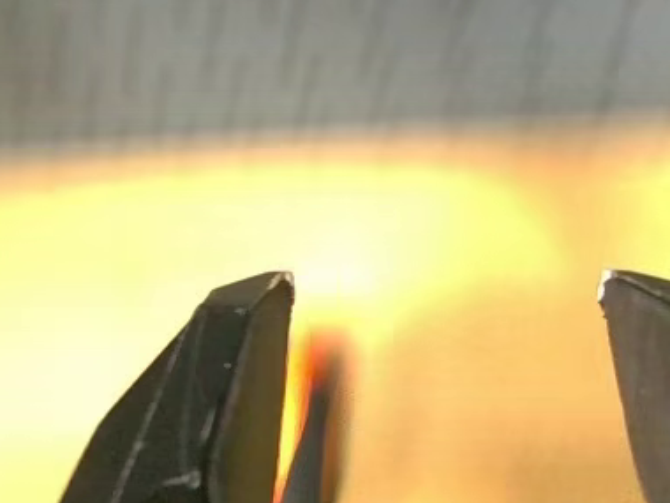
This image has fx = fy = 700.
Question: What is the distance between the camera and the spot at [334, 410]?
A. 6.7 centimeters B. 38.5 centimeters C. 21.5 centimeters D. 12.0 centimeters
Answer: C

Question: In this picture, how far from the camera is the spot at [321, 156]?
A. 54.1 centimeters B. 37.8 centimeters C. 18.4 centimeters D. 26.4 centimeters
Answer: D

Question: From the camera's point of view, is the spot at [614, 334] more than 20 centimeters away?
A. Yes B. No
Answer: B

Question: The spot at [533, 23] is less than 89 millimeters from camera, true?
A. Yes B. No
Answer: B

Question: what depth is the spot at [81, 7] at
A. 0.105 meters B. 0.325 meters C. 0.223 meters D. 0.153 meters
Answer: C

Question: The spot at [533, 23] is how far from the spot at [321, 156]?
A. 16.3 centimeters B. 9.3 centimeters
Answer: B

